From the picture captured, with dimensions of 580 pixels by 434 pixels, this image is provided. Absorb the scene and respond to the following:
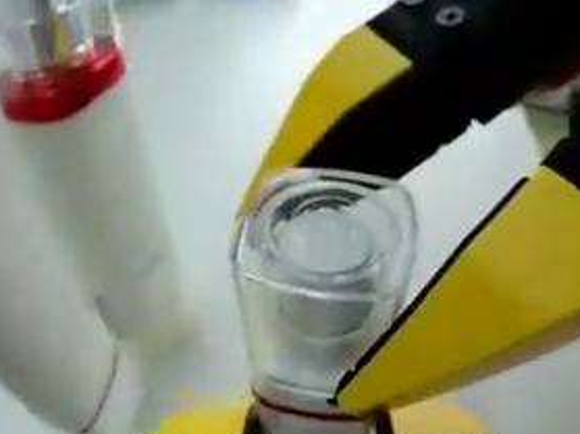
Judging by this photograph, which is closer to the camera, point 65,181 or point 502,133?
point 65,181

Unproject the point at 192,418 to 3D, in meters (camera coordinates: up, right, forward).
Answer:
(-0.048, -0.024, 0.097)

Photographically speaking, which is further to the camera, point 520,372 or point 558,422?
point 520,372

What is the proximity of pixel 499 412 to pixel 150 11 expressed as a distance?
708mm

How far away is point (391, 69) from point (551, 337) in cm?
5.2

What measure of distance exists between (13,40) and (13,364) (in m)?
0.087

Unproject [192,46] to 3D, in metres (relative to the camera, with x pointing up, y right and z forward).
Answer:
(0.199, -0.116, 0.483)

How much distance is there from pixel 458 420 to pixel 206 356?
0.124 meters

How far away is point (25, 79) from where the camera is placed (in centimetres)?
10.3

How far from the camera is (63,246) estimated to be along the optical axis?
134 mm

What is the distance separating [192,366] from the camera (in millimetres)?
183

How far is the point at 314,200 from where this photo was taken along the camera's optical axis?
7.2 centimetres

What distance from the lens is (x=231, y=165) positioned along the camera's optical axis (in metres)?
0.296

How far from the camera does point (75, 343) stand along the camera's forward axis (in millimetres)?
120

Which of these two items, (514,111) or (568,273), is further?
(514,111)

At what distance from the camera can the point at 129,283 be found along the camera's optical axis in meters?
0.152

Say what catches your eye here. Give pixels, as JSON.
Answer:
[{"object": "clear faceted cap", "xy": [319, 273]}]

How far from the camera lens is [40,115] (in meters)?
0.105
